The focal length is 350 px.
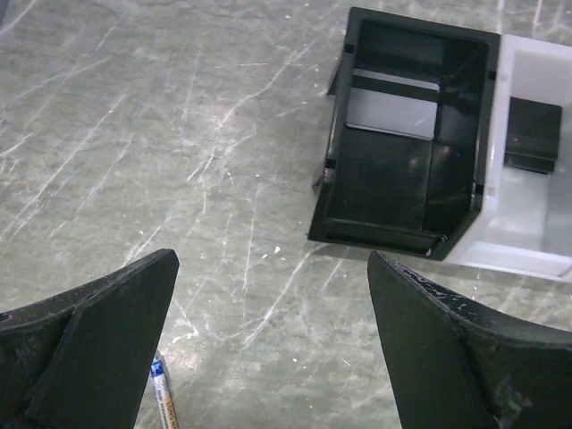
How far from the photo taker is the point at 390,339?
12.7cm

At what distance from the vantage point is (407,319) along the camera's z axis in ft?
0.363

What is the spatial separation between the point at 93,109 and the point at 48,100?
43 mm

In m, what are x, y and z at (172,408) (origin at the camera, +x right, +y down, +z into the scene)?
(-0.100, 0.170, 0.307)

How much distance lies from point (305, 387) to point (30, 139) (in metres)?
0.345

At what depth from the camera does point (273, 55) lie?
0.340 m

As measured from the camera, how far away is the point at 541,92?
1.053ft

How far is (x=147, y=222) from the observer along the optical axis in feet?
1.064

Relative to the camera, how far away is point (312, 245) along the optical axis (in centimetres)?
32.9

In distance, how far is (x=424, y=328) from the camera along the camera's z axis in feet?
0.323

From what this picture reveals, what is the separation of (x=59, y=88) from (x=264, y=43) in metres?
0.201

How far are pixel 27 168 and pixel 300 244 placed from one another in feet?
0.871

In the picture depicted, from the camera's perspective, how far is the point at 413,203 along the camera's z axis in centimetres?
33.3

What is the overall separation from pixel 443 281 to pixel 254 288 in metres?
0.179

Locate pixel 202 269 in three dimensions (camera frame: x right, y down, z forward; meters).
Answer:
(-0.076, 0.049, 0.323)

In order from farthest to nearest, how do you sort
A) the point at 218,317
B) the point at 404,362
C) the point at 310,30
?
the point at 310,30 > the point at 218,317 > the point at 404,362

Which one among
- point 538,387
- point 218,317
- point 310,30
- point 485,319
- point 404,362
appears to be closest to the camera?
point 538,387

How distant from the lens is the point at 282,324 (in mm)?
322

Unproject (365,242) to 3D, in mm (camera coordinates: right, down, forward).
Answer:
(68, 22, 299)

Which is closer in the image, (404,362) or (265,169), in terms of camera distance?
(404,362)

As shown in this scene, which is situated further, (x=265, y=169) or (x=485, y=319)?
(x=265, y=169)

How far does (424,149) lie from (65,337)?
331mm

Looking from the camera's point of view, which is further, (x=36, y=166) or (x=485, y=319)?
(x=36, y=166)
